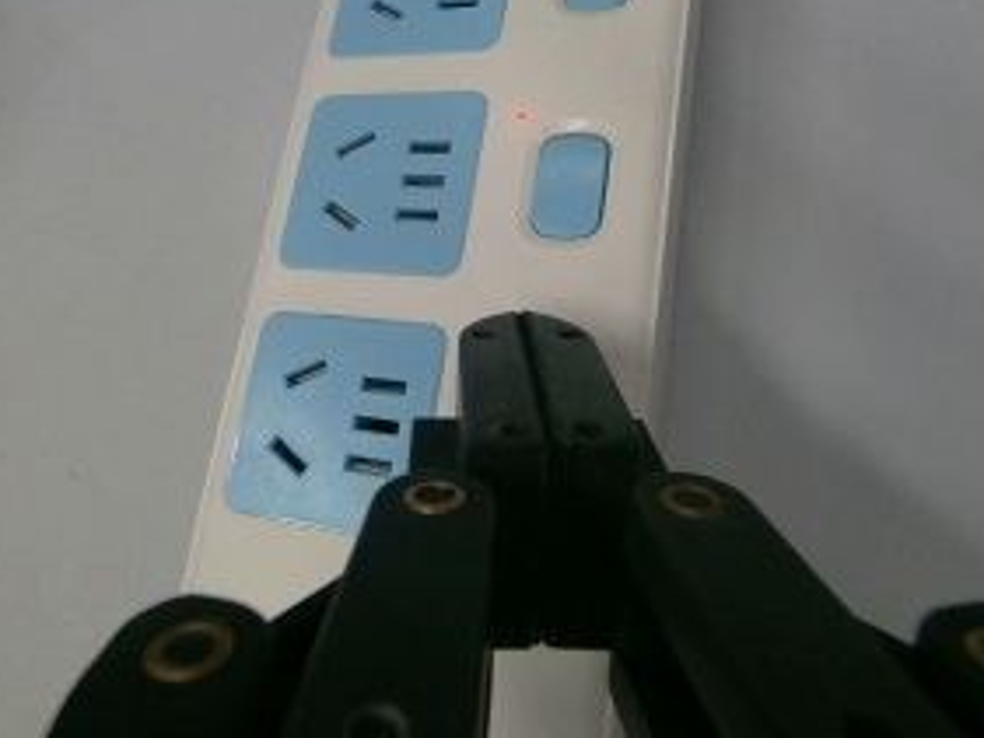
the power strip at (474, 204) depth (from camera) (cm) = 12.5
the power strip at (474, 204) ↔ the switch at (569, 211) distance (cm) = 1.6
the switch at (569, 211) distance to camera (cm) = 11.9
